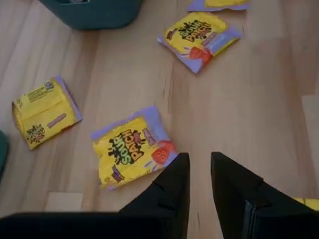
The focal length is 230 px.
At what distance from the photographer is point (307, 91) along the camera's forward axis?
0.750 ft

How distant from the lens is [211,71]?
266mm

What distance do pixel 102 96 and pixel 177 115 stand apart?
0.100 m

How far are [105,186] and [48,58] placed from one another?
0.220m

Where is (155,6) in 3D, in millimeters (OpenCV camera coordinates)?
(-6, -164, 332)

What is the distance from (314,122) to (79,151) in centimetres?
25.5

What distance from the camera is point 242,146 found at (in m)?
0.225

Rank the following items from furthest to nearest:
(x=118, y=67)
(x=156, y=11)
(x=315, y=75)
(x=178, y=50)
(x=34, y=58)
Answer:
(x=34, y=58)
(x=156, y=11)
(x=118, y=67)
(x=178, y=50)
(x=315, y=75)

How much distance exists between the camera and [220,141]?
9.14 inches

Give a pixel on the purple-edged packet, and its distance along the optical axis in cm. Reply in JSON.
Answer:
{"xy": [133, 146], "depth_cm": 23.7}

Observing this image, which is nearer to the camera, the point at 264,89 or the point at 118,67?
the point at 264,89

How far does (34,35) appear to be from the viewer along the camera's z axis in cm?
37.1

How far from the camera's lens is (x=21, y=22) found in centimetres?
39.3

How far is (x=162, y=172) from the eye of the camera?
82 millimetres

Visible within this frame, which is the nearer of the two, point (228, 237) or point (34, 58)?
point (228, 237)

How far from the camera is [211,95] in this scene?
255 mm

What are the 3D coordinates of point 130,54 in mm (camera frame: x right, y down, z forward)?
(-39, -86, 308)

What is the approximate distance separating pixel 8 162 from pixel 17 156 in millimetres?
13
